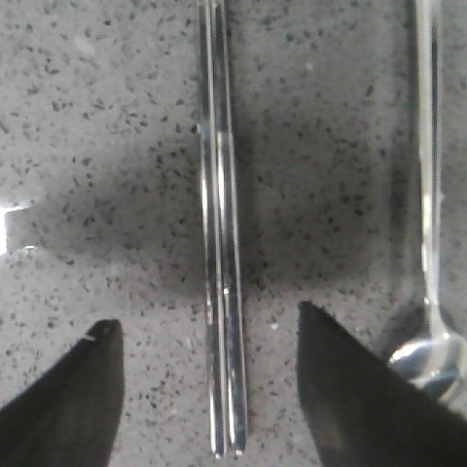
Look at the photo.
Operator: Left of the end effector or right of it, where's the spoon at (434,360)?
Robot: right
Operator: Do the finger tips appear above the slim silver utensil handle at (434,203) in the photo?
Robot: no
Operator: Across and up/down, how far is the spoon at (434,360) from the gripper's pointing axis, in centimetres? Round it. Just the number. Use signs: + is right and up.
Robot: [8, -4]
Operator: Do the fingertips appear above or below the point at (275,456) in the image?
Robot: above
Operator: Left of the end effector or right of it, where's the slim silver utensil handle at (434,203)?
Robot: right
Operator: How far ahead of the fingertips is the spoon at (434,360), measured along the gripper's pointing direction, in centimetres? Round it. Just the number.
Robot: 5
